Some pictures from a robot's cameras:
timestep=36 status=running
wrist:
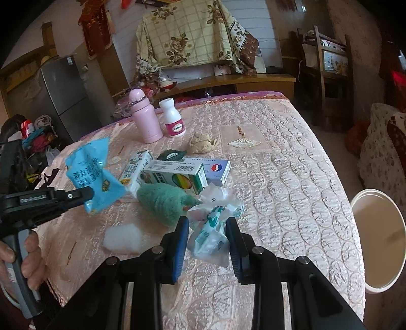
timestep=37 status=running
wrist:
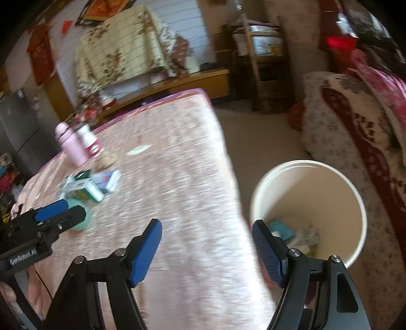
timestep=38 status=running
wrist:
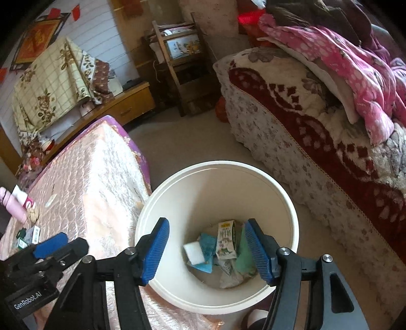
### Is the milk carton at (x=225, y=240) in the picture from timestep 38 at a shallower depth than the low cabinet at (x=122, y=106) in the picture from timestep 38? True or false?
true

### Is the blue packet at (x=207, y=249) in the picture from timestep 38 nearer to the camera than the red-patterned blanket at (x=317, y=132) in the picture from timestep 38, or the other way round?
The closer one is the red-patterned blanket.

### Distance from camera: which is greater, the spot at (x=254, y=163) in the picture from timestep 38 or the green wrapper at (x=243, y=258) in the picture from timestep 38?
Farther: the spot at (x=254, y=163) in the picture from timestep 38

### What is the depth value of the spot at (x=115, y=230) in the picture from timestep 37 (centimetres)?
Somewhere near 20.6 cm.

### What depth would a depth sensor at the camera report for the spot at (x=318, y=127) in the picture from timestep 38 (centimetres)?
Maybe 27.8 cm.

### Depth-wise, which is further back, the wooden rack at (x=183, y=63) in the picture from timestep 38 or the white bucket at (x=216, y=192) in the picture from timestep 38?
The wooden rack, it's more distant.

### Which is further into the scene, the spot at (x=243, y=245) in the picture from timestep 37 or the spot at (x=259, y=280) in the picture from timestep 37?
My answer is the spot at (x=243, y=245) in the picture from timestep 37.

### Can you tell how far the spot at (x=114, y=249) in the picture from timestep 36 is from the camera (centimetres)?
Maybe 18.3 cm.

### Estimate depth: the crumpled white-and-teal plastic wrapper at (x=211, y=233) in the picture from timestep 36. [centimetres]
9.4 cm.

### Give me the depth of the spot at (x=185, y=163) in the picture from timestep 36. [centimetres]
The depth is 23.8 cm.

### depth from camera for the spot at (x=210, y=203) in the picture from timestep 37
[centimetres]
I'd say 20.5 cm.

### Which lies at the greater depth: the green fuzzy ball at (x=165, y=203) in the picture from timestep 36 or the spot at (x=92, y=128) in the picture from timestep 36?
Farther: the spot at (x=92, y=128) in the picture from timestep 36

